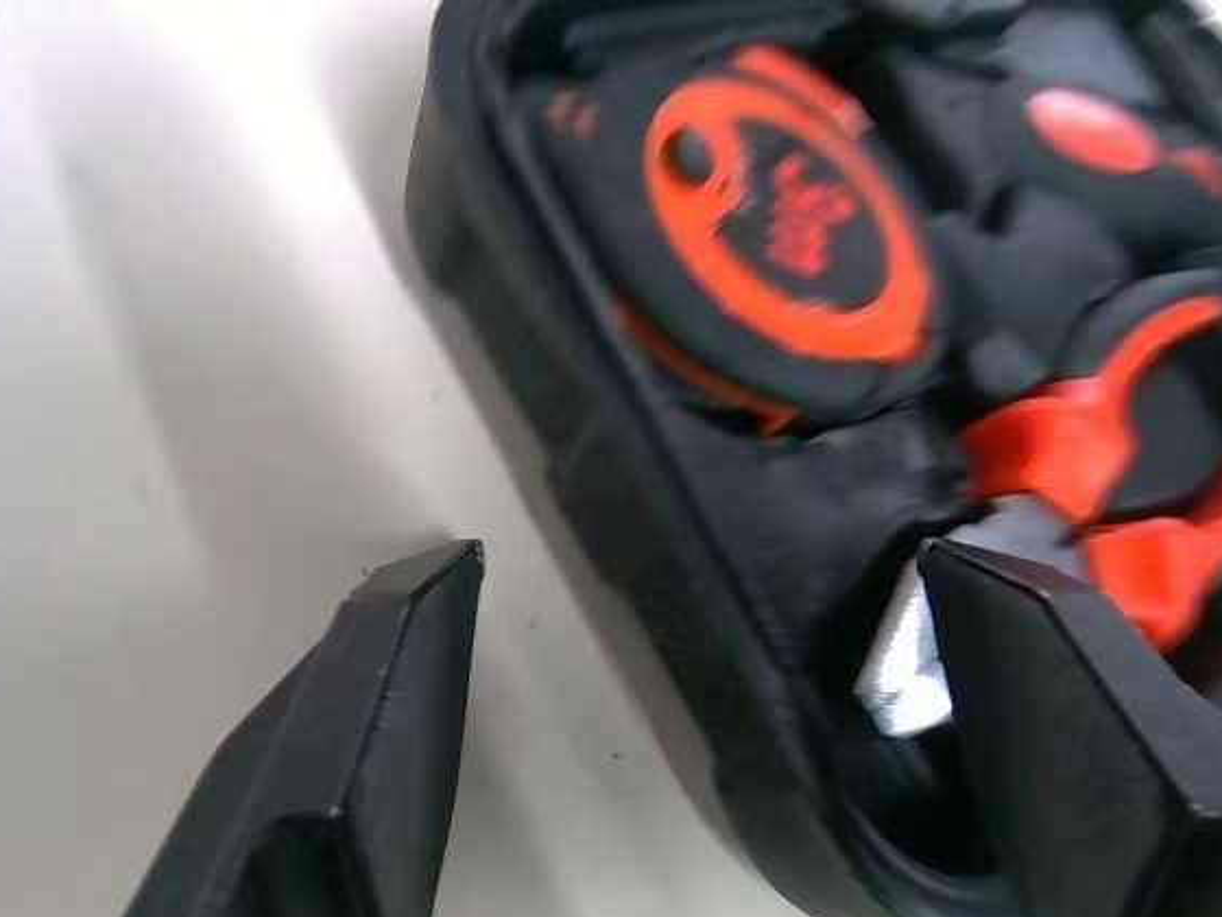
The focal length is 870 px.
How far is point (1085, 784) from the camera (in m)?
0.070
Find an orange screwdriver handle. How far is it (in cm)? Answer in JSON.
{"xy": [1161, 566], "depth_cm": 13.0}
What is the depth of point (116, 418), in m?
0.099
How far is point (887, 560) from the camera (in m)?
0.113
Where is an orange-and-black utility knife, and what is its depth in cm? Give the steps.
Pixel: (749, 212)
Edges: (679, 60), (842, 422)
Apparent size = sqrt((842 - 679)^2 + (422 - 60)^2) = 397 px
True size ≈ 5.5 cm
Distance from the camera = focal length * true size / apparent size = 870 * 5.5 / 397 = 12.1 cm
